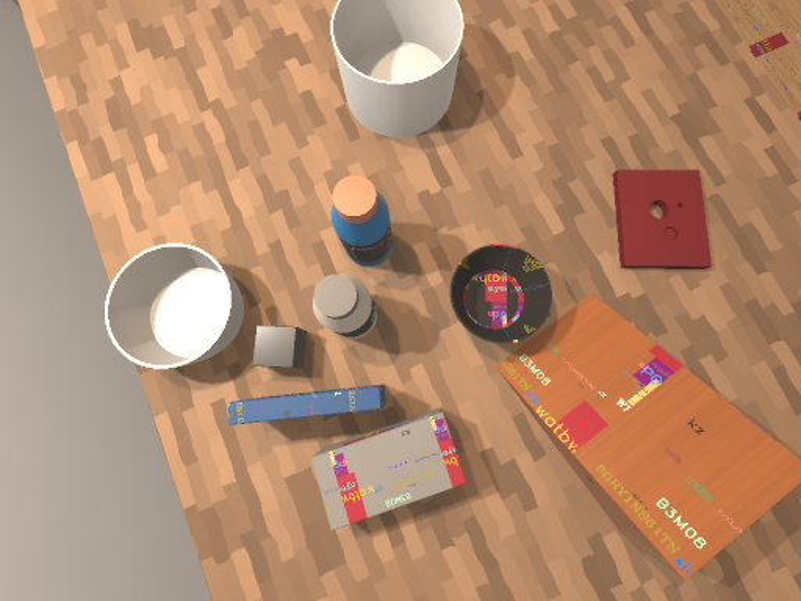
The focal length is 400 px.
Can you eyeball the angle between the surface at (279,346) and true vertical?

90°

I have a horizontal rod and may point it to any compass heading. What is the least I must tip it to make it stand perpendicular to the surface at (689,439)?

65°

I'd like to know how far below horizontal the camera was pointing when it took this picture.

80°

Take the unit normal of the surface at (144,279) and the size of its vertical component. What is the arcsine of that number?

11°

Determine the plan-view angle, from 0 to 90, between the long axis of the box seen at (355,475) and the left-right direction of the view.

19°

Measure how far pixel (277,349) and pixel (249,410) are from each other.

5.4cm

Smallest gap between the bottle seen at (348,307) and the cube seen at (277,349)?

2.2cm

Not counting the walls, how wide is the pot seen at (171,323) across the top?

9.7cm

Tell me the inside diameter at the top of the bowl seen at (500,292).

7.9cm

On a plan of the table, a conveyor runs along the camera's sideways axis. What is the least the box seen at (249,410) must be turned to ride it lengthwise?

6°

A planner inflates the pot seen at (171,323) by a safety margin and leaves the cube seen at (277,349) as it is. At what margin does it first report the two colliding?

1.9cm

